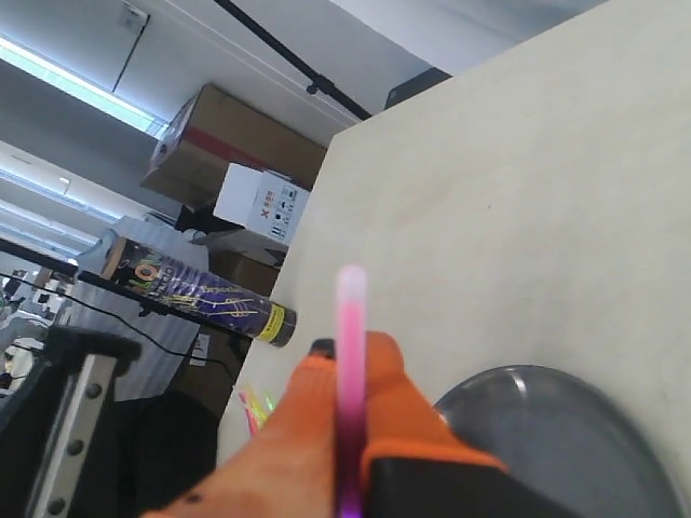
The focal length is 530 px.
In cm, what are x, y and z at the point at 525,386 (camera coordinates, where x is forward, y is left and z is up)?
(41.3, -13.9, -11.6)

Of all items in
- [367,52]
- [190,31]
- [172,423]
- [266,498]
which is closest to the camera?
[266,498]

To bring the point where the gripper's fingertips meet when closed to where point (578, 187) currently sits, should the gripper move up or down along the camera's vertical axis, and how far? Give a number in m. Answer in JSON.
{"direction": "up", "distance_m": 0.077}

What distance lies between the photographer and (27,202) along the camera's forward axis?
3138mm

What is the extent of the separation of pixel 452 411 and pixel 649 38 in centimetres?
37.6

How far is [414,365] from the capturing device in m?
0.544

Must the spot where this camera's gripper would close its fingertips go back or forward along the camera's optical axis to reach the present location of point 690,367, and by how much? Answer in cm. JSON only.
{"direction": "forward", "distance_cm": 21.3}

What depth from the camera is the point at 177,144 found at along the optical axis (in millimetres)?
1621

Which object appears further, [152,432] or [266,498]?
[152,432]

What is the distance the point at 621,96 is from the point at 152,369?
5.148 feet

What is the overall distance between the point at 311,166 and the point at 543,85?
1.271 m

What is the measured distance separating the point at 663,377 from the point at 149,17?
1.511 metres

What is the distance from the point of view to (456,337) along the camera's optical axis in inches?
20.18

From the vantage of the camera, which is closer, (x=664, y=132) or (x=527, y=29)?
(x=664, y=132)

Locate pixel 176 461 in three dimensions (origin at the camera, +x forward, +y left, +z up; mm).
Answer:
(816, 256, -342)

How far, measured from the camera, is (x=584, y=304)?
1.355 feet

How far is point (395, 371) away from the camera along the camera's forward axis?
100mm

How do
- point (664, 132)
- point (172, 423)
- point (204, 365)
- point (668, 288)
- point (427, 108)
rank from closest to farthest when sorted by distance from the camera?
point (668, 288) → point (664, 132) → point (427, 108) → point (172, 423) → point (204, 365)

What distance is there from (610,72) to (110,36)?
149.9cm

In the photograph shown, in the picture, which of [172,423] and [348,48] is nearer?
[172,423]

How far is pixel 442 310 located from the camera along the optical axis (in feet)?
1.789

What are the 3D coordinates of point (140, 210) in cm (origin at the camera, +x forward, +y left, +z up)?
(287.9, 109.7, 13.9)

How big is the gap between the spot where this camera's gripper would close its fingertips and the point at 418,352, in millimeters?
441

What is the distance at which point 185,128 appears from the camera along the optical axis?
1.621 metres

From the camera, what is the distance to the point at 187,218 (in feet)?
6.137

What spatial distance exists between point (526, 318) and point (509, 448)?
10.6 cm

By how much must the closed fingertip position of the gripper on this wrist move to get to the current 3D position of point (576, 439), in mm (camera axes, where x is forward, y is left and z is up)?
(245, -156, -105)
